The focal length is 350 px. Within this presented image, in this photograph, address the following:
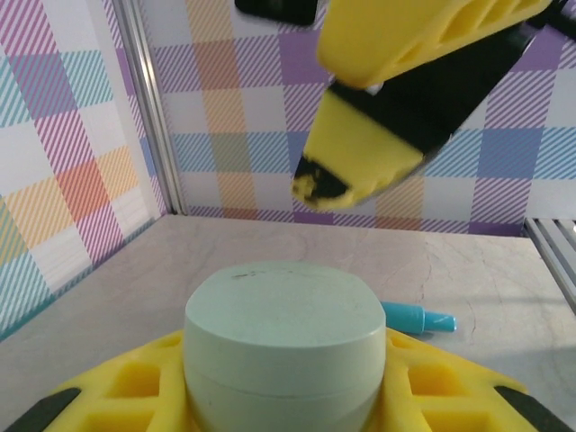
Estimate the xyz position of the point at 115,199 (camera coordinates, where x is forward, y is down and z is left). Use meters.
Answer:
(0.697, -0.035, 0.331)

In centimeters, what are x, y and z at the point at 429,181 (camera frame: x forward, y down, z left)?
(66.2, -6.7, -27.6)

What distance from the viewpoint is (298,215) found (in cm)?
78.5

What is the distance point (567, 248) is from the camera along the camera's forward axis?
21.28 inches

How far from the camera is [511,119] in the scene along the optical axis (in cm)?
57.6

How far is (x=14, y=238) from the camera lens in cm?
51.2

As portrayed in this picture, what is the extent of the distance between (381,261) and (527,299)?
7.74 inches

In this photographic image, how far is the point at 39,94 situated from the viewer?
0.538 meters

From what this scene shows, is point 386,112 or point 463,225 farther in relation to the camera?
point 463,225

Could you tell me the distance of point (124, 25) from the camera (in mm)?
676

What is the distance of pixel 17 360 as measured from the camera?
43.9 centimetres

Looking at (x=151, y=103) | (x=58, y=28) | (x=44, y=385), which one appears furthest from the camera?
(x=151, y=103)

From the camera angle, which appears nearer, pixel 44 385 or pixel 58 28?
pixel 44 385

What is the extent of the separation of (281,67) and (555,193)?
534 mm

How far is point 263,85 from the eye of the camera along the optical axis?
679 millimetres

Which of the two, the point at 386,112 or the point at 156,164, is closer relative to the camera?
the point at 386,112

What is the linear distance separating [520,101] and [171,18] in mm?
638

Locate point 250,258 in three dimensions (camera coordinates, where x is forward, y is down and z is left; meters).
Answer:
(0.599, 0.070, 0.054)

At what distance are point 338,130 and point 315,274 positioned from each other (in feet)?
0.331

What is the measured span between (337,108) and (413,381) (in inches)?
5.17

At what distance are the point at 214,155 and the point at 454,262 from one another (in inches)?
20.54

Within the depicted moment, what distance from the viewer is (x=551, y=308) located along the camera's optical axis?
1.423 ft

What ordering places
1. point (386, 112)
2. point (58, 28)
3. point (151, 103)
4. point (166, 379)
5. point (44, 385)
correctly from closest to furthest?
point (166, 379) → point (386, 112) → point (44, 385) → point (58, 28) → point (151, 103)
